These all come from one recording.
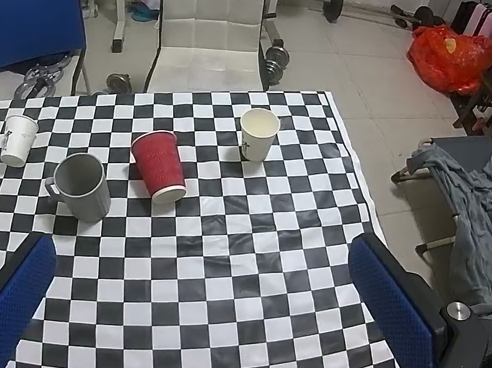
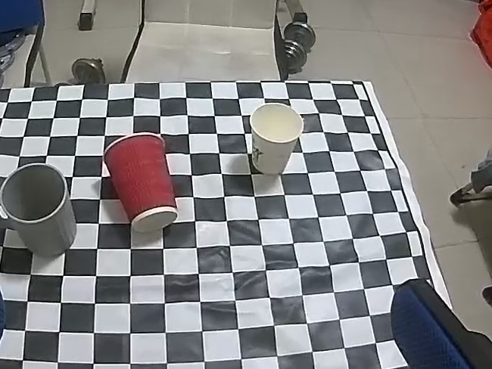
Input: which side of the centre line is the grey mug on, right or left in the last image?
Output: Left
